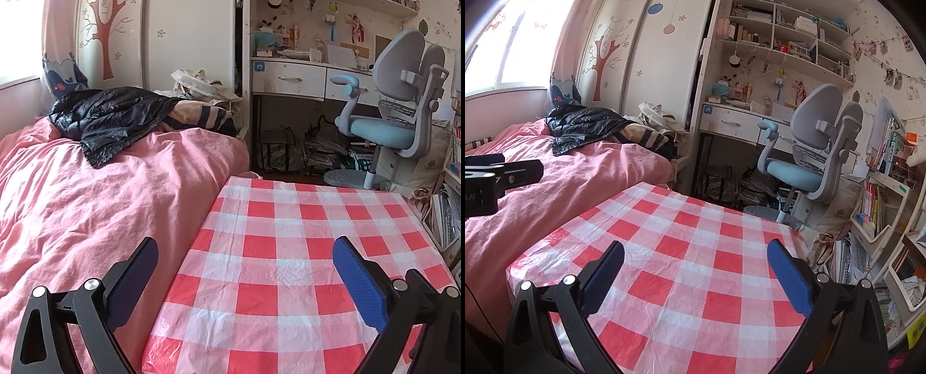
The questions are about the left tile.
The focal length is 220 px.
**Compute the depth of the white desk at x=291, y=77 in camera coordinates. A rough figure will do. Reply in plain English.**
The white desk at x=291, y=77 is at a depth of 1033 millimeters.

**Please report the distance between the lens and the black jacket at x=111, y=118. A rough figure will do. Reply in plain English.**
The camera sees the black jacket at x=111, y=118 at a depth of 679 millimeters.

**What is the distance between the black jacket at x=111, y=118 and the white desk at x=291, y=77, measured point to point? A rough figure will do. Reply in plain English.**
The distance of the black jacket at x=111, y=118 from the white desk at x=291, y=77 is about 905 millimeters.

**Give me the depth of the pink duvet at x=69, y=203. A rough figure will do. Reply in plain English.**
The camera depth at the pink duvet at x=69, y=203 is 356 millimeters.

